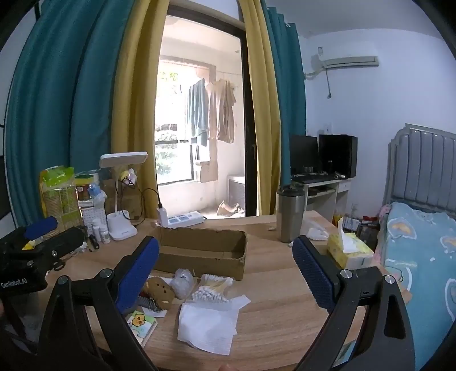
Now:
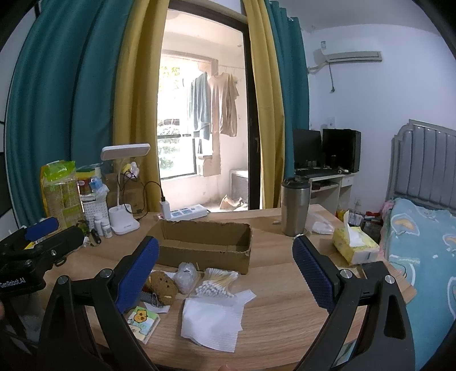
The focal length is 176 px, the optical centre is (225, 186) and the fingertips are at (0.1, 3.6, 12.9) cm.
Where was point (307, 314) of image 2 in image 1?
[301, 319]
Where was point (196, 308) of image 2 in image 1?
[192, 313]
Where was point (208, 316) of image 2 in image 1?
[204, 321]
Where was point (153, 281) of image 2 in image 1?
[150, 286]
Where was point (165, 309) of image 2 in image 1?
[162, 314]
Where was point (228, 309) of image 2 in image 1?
[223, 314]
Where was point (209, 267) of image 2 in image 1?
[205, 273]
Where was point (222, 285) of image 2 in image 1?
[217, 291]
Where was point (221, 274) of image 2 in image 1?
[217, 280]
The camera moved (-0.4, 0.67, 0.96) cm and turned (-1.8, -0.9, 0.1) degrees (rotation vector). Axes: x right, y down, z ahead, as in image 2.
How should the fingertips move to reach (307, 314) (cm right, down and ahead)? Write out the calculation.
In image 1: (301, 319)
Lens distortion: too large to triangulate
Estimated depth ≈ 22.2 cm
Right of the camera ≈ 14.3 cm
Down from the camera ≈ 22.3 cm
From the fingertips = (right, down, depth) - fingertips = (14.3, 22.3, 22.2) - (0.1, 3.6, 12.9) = (14.2, 18.7, 9.3) cm
Between the fingers? no
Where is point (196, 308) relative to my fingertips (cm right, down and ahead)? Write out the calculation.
In image 1: (192, 313)
Lens distortion: too large to triangulate
Estimated depth ≈ 25.0 cm
Right of the camera ≈ -5.0 cm
Down from the camera ≈ 21.2 cm
From the fingertips = (right, down, depth) - fingertips = (-5.0, 21.2, 25.0) - (0.1, 3.6, 12.9) = (-5.1, 17.6, 12.1) cm
Between the fingers? no
